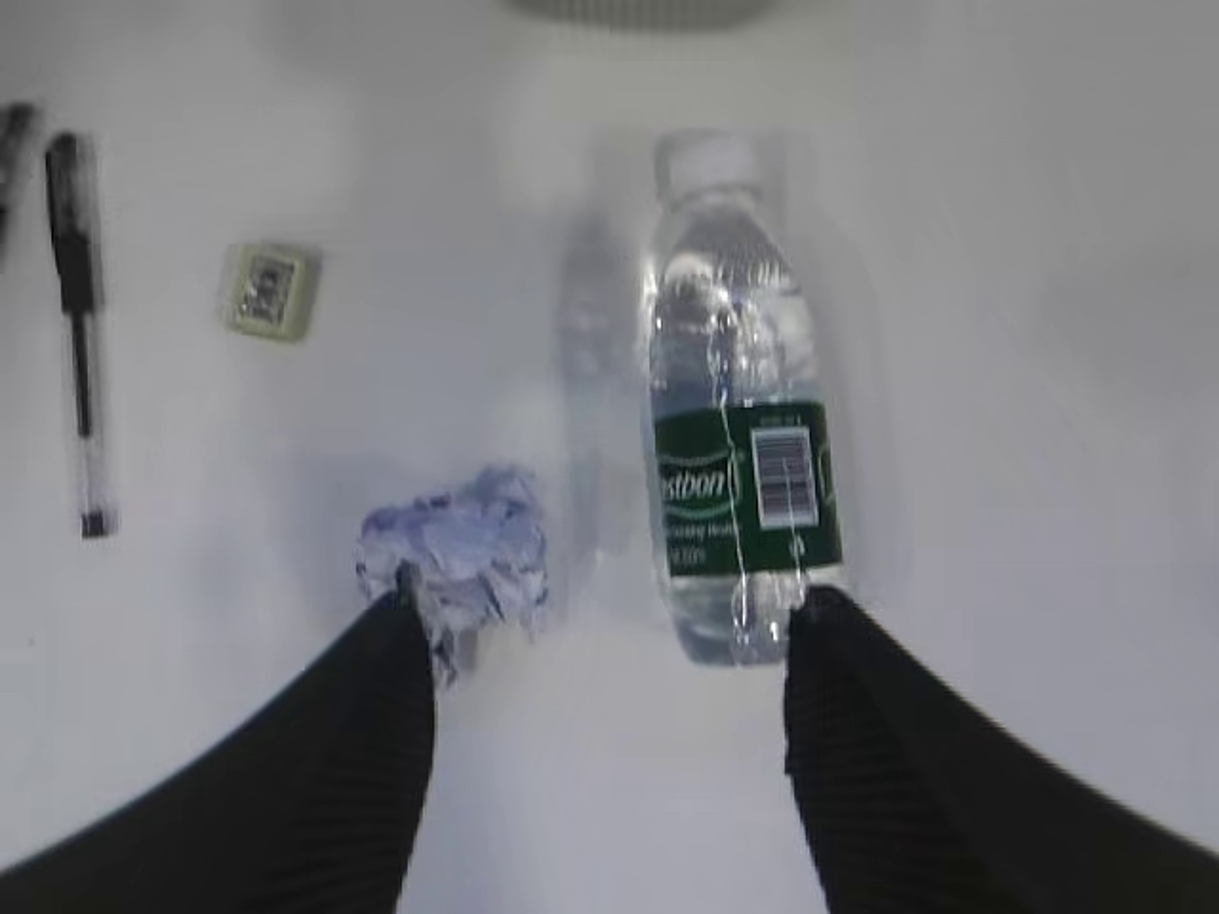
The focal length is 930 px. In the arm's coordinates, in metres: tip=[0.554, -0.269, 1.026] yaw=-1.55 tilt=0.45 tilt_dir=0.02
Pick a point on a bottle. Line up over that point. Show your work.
Bottle: pixel (743, 480)
Spot straight below the gripper: (594, 503)
Gap right in the image ≈ 0.047 m
Gap up in the image ≈ 0.011 m
Image right, in the arm's axes = (cos(yaw), sin(yaw)) = (cos(-1.55), sin(-1.55)) = (0.021, -1.000)
Image up, in the arm's axes = (-sin(yaw), cos(yaw)) = (1.000, 0.021)
Move = gap right × image right + gap up × image up = 0.047 × (0.021, -1.000) + 0.011 × (1.000, 0.021) = (0.012, -0.047) m
New position = tip + move = (0.554, -0.269) + (0.012, -0.047) = (0.566, -0.316) m
Distance to move = √(0.012² + (-0.047)²) = 0.049 m
Lined up to begin with (within 0.02 m)? 0.049 ≥ 0.02, so no
